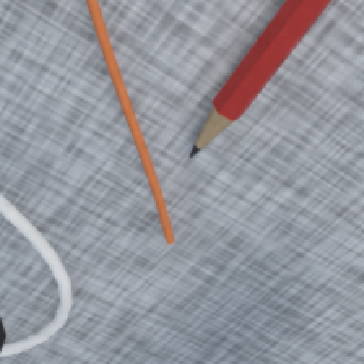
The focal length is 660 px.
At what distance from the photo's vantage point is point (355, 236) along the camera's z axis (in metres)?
0.234

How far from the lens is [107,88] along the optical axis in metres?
0.205

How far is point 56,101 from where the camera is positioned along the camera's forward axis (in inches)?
8.30

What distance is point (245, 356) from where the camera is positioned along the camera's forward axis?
28.8cm

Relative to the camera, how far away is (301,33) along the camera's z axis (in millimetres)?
173

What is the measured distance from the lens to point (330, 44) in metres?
0.185

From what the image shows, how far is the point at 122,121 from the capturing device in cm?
21.3

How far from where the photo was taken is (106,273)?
0.263m

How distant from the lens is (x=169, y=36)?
19.0 centimetres
